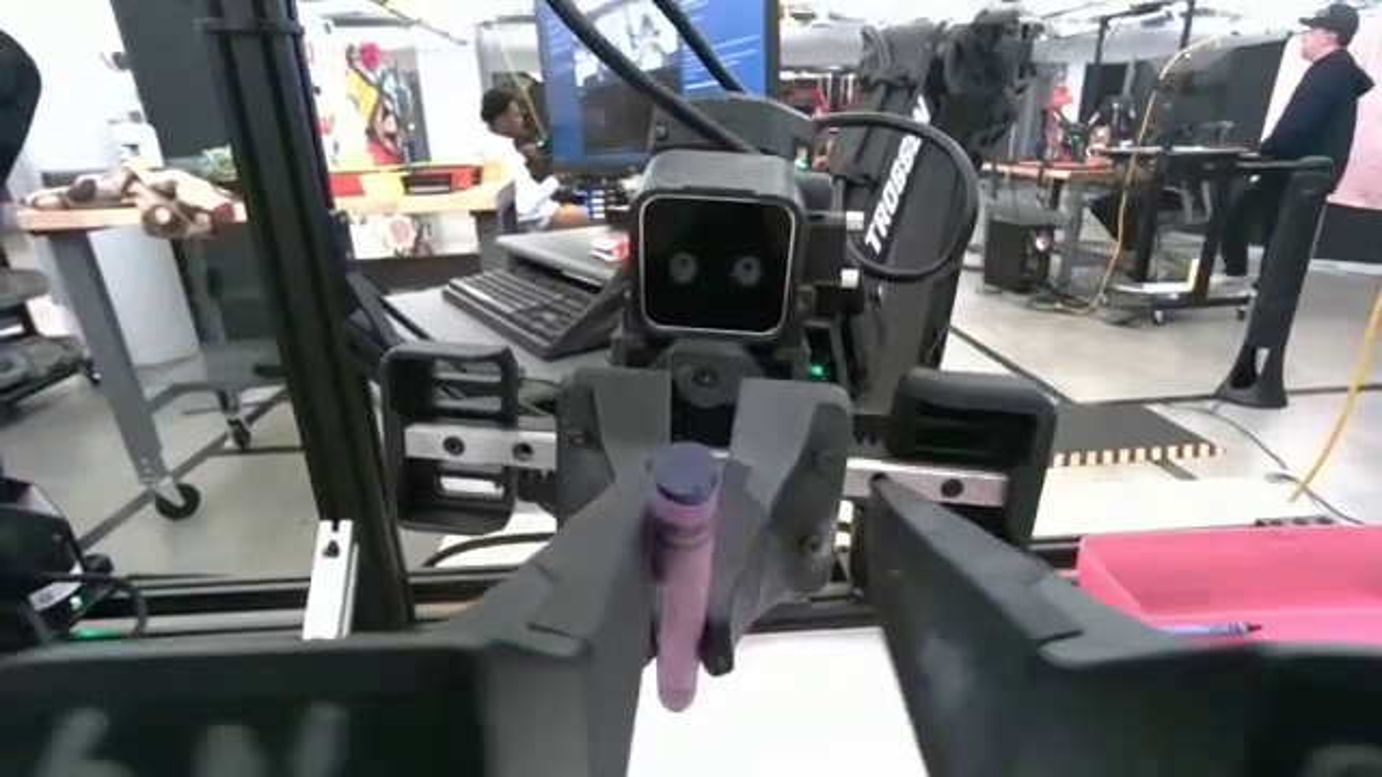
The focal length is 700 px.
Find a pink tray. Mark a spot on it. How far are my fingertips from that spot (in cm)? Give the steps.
Where the fingertips would meet: pixel (767, 510), depth ≈ 10.9 cm
Pink tray: pixel (1279, 579), depth ≈ 48.3 cm
Forward = object depth − fingertip depth = 48.3 − 10.9 = 37.4 cm
Right of the fingertips ≈ 39.5 cm
Down from the fingertips ≈ 11.3 cm
Total distance = √(forward² + right² + down²) = √(37.4² + 39.5² + 11.3²) = 55.6 cm
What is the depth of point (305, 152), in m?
0.364
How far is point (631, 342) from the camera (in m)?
0.236
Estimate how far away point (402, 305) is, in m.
1.113
